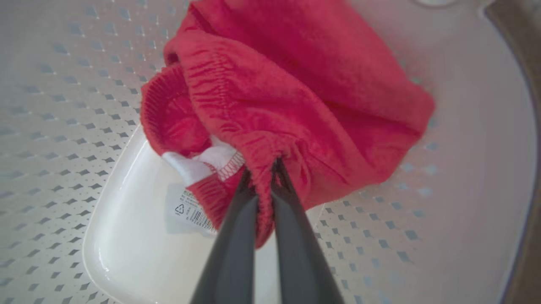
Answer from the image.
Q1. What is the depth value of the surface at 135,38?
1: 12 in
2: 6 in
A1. 2

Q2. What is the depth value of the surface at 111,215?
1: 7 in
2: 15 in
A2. 1

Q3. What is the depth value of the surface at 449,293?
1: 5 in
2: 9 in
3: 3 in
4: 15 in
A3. 3

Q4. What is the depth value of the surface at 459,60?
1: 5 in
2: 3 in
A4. 2

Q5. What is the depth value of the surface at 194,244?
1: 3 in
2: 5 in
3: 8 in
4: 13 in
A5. 3

